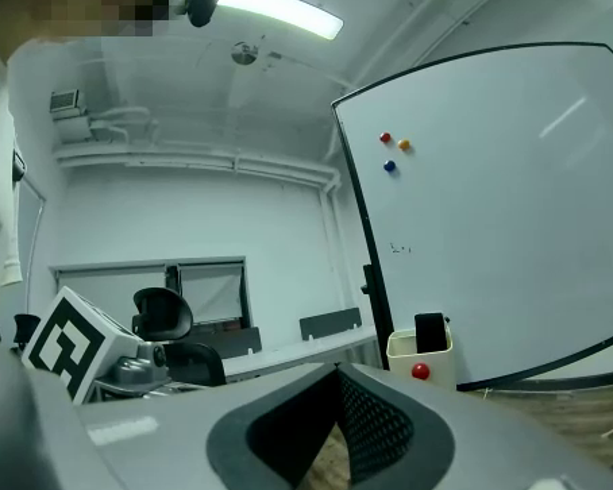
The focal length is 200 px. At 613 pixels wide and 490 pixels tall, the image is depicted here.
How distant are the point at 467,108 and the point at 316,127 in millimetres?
2690

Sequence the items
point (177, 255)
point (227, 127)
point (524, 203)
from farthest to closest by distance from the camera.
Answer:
1. point (227, 127)
2. point (177, 255)
3. point (524, 203)

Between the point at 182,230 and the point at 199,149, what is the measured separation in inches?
34.65

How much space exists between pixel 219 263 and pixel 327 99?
2367 millimetres

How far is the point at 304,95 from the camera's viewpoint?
7.343 feet

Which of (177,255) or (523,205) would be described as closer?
(523,205)

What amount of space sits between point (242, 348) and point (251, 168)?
194.8cm

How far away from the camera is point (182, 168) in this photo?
227.6 cm

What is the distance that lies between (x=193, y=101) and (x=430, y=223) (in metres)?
2.82

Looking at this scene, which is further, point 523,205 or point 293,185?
point 293,185

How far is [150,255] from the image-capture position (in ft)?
6.29

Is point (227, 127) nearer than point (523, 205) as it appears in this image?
No

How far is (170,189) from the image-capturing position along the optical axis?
7.101 ft

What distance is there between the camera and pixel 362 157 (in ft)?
1.76

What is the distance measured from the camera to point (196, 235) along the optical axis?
215.8cm

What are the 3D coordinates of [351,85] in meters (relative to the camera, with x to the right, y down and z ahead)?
(0.370, -1.515, 1.664)

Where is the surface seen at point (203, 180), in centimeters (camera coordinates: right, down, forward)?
(-123.2, -77.6, 233.9)

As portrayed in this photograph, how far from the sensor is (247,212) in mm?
2446

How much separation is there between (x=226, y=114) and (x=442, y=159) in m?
2.71

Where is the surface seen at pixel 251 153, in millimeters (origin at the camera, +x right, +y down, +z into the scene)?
(-630, -1036, 2251)

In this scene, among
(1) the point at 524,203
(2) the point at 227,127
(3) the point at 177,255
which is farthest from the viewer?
(2) the point at 227,127

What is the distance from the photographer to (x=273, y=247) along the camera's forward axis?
8.012ft

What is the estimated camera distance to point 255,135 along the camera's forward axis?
2.65 meters
